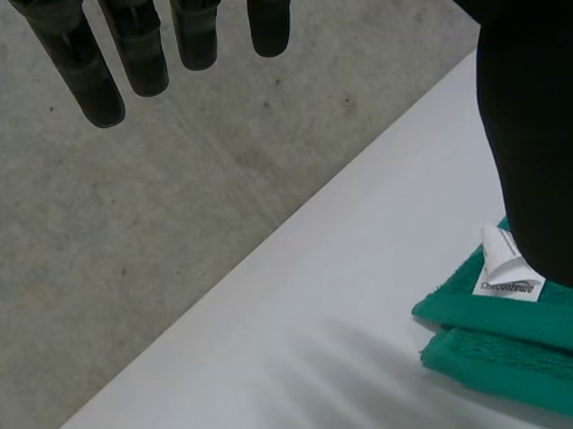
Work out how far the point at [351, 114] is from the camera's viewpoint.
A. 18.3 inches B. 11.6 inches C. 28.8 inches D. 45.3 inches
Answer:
C. 28.8 inches
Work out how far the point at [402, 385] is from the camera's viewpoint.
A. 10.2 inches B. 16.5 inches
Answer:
A. 10.2 inches
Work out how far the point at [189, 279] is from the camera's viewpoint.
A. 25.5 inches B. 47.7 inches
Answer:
A. 25.5 inches
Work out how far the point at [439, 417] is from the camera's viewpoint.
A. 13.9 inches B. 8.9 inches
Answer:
B. 8.9 inches
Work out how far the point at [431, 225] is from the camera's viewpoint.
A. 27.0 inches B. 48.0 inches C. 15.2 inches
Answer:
C. 15.2 inches
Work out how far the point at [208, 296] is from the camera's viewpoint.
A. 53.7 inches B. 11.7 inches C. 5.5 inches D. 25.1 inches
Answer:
D. 25.1 inches
